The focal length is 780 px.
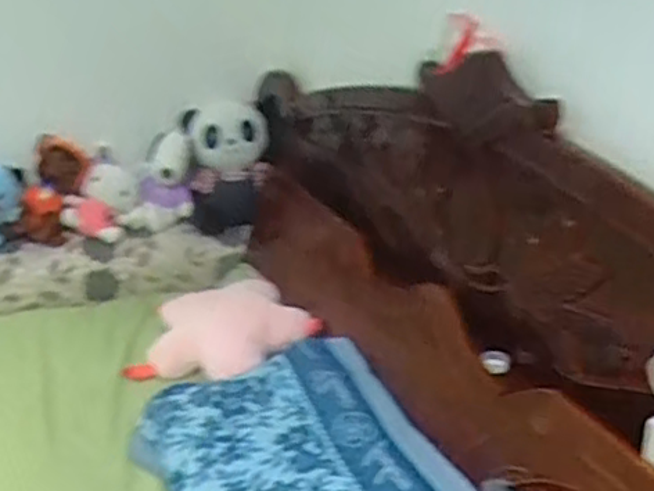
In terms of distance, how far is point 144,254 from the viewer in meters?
1.768

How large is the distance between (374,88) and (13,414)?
2.796ft

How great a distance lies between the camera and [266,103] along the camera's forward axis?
1.760 m

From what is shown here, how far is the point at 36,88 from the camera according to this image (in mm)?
1697

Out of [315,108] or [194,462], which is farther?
[315,108]

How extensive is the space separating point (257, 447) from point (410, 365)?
30.3cm

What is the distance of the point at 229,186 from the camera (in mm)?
1828

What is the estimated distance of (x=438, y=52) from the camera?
113.0cm

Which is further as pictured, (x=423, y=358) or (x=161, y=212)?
(x=161, y=212)

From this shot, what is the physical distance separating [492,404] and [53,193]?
108.5cm

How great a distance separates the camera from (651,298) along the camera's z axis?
0.892 meters

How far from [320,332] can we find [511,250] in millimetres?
465

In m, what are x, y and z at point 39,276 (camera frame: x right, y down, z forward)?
(-0.640, 0.069, 1.698)

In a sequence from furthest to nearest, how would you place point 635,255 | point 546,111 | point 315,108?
point 315,108 → point 546,111 → point 635,255

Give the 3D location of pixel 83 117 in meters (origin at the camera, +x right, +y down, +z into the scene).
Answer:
(-0.559, -0.295, 1.758)

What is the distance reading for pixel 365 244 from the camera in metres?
1.389

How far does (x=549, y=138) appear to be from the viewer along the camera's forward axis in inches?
39.43

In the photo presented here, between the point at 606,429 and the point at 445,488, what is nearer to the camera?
the point at 606,429

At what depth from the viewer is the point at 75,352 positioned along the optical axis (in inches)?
57.63

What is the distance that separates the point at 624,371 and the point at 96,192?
3.973 feet

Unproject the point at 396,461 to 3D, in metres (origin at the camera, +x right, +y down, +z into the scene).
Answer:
(0.103, 0.319, 1.156)

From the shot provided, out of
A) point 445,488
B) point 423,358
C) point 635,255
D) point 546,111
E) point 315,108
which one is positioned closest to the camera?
point 635,255

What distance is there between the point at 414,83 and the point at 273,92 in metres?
0.608
